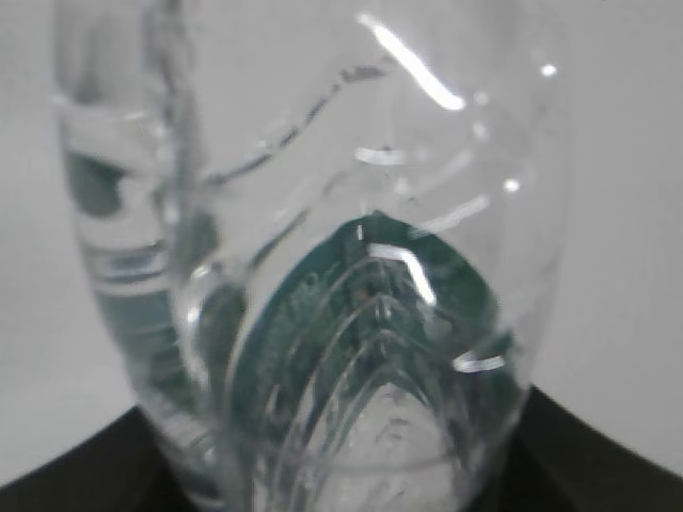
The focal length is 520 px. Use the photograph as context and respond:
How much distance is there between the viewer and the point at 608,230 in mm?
286

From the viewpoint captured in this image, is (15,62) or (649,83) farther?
(649,83)

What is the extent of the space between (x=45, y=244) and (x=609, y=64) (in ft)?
1.00

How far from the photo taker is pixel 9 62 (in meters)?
0.23

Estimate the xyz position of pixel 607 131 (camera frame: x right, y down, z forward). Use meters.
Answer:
(0.143, -0.057, 0.286)

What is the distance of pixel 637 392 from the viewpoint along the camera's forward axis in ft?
0.93

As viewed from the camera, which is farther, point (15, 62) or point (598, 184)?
point (598, 184)

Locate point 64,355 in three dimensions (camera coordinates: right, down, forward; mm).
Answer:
(-144, 62, 272)

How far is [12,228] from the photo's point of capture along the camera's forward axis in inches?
9.26

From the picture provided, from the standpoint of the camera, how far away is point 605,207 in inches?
11.26

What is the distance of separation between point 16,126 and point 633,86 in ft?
1.00

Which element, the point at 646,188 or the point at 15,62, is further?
the point at 646,188

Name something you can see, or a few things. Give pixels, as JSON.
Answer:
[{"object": "ribbed clear bottle", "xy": [319, 267]}]

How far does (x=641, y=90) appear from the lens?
284 mm

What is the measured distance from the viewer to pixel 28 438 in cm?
25.4

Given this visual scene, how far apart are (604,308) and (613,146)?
8.8 cm

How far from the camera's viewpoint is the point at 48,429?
26.7 centimetres

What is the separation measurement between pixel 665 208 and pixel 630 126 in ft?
0.16
